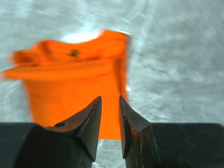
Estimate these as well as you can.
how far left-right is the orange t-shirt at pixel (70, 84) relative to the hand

Best guess: 8.5cm to the left.

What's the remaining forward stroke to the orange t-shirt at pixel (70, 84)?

Roughly 9.4cm.

